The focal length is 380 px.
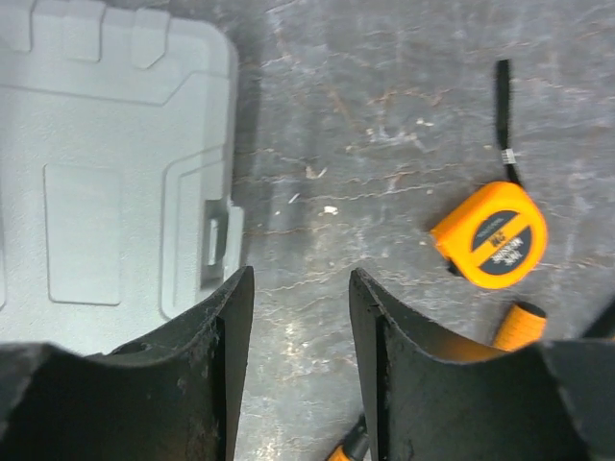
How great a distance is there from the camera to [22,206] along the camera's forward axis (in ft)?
0.53

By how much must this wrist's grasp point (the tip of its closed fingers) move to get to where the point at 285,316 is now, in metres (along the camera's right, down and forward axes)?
(-0.011, 0.036, 0.090)

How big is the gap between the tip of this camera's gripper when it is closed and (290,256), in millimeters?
83

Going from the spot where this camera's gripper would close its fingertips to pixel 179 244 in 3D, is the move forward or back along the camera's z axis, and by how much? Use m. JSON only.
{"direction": "forward", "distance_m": 0.024}

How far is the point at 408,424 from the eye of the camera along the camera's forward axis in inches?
2.75

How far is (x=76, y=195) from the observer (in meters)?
0.16

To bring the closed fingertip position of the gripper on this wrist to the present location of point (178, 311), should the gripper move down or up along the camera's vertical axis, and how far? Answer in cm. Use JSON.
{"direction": "down", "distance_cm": 2.1}

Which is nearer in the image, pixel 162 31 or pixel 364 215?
pixel 162 31

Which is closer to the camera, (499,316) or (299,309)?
(299,309)

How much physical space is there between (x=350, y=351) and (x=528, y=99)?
0.20m

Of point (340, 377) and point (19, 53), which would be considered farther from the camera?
point (340, 377)

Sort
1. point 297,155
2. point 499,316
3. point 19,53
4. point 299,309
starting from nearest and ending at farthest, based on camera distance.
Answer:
point 19,53
point 297,155
point 299,309
point 499,316

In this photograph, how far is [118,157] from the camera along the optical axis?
6.35 inches

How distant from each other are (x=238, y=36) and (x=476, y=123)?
0.15 metres

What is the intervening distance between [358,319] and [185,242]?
9.1 cm

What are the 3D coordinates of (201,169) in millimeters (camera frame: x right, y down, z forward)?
(-46, -28, 167)

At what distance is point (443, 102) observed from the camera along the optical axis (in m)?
0.22

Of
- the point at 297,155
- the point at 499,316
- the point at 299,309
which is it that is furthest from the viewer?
the point at 499,316

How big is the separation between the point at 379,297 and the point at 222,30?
168 mm

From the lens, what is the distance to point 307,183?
0.732ft

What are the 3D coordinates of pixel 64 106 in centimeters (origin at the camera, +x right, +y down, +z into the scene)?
(-10.0, -5.2, 15.4)

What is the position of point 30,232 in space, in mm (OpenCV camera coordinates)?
(-122, 0, 165)

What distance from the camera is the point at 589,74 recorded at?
230 mm

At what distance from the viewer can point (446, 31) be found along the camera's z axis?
21.4 centimetres

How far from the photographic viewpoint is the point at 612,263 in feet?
0.86

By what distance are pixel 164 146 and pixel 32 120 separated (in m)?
0.05

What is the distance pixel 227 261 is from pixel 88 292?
6.5 cm
